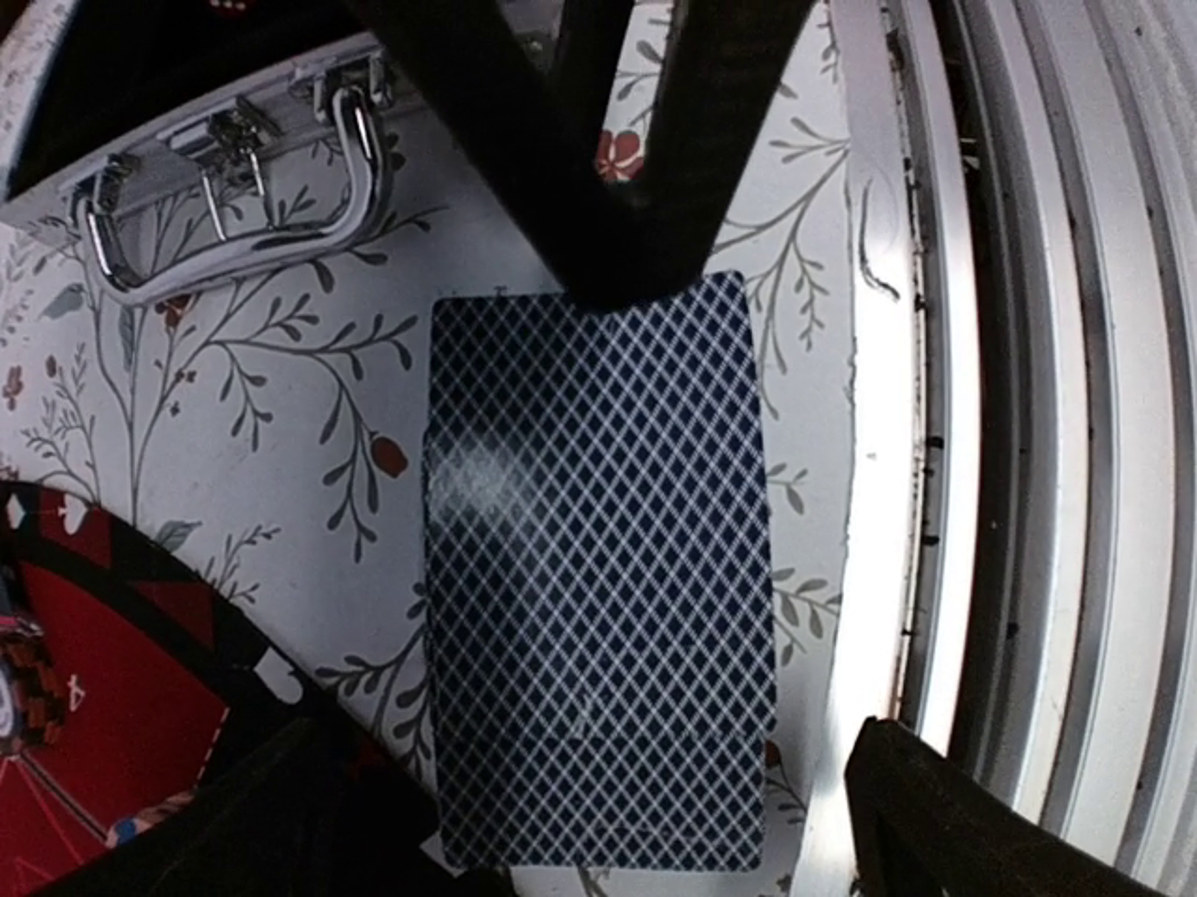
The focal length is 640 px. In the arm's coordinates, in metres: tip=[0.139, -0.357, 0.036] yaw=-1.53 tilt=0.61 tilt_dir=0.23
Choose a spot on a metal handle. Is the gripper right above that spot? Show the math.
Metal handle: pixel (264, 251)
Going straight down, the gripper lands at: (605, 736)
Offset right in the image: about -0.089 m
Offset up in the image: about 0.107 m
Image right, in the arm's axes = (cos(yaw), sin(yaw)) = (cos(-1.53), sin(-1.53)) = (0.041, -0.999)
Image up, in the arm's axes = (-sin(yaw), cos(yaw)) = (0.999, 0.041)
Move = offset right * image right + offset up * image up = -0.089 * (0.041, -0.999) + 0.107 * (0.999, 0.041) = (0.103, 0.093) m
Target = tip + move = (0.139, -0.357) + (0.103, 0.093) = (0.242, -0.264) m
Length of the move = sqrt(0.103^2 + 0.093^2) = 0.139 m
Lined up (within 0.02 m)? 0.139 >= 0.02, so no
